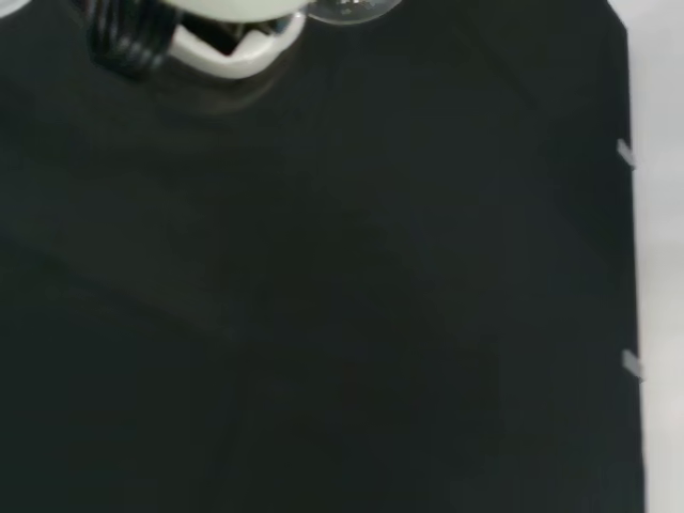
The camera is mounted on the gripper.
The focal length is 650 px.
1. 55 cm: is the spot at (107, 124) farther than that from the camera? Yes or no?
no
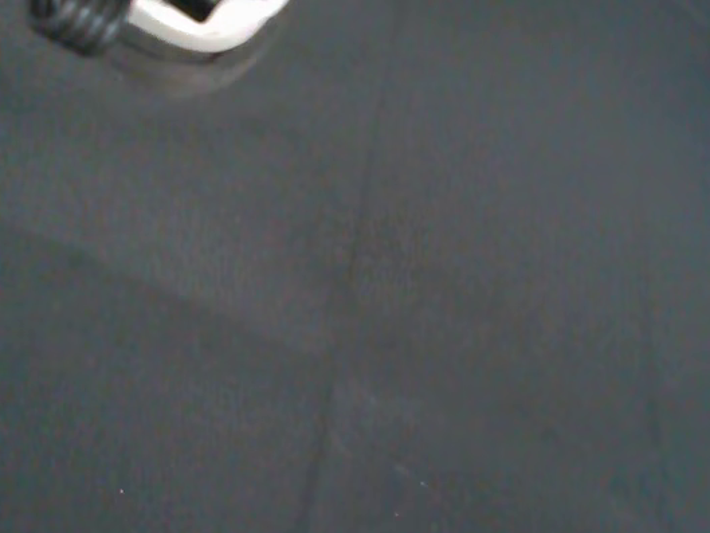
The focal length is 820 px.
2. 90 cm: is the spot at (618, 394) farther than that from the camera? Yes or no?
no
